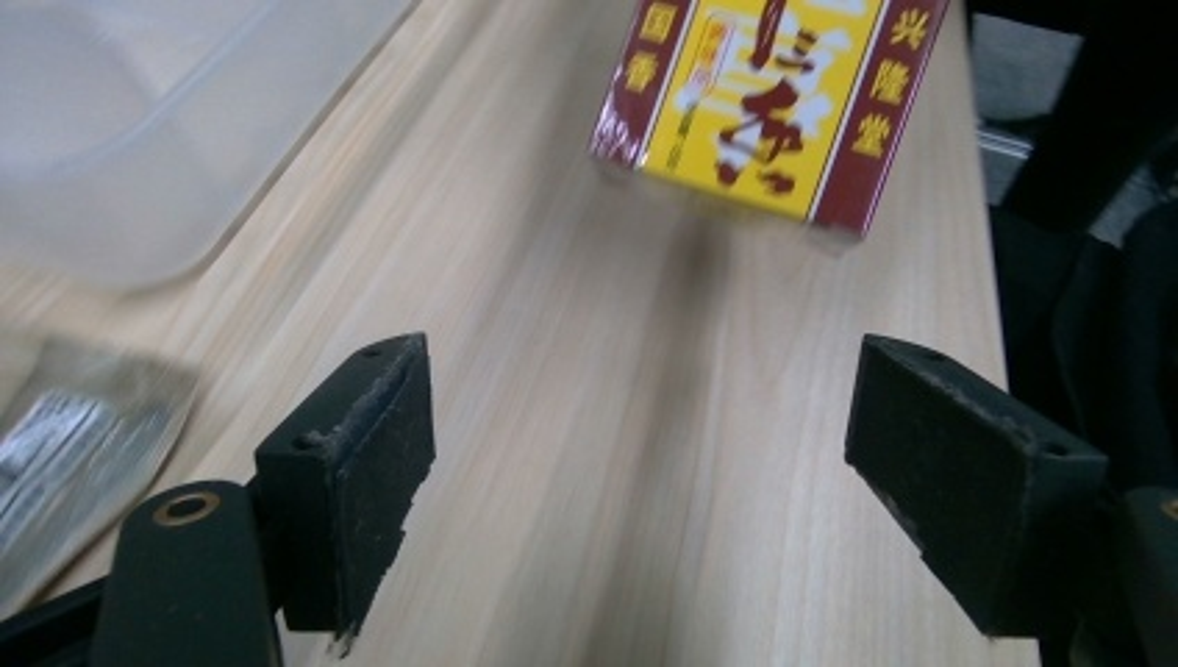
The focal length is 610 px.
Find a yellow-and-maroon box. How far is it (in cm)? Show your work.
Pixel: (762, 90)
Edges: (632, 36), (903, 120)
Size in the image = sqrt((903 - 632)^2 + (120 - 36)^2) = 284 px
True size ≈ 5.5 cm
Depth = focal length * true size / size in the image = 610 * 5.5 / 284 = 11.8 cm
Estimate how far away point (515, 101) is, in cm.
22.4
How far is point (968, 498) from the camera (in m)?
0.073
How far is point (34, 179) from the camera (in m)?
0.119
